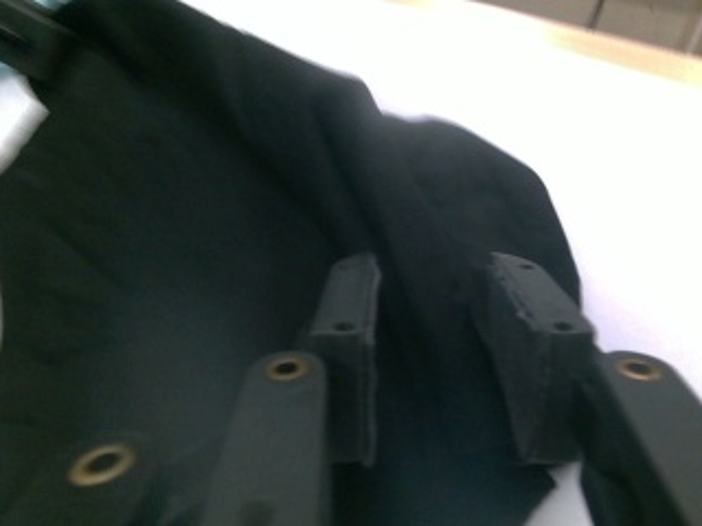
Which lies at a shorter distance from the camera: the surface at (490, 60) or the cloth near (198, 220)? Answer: the cloth near (198, 220)
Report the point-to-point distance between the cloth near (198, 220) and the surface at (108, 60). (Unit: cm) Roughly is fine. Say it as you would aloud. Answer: eight centimetres
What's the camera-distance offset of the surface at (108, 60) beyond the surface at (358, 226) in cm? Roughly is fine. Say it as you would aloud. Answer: three centimetres
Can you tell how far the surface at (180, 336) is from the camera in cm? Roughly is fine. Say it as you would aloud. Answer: sixteen centimetres
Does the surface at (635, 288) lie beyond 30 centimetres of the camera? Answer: no
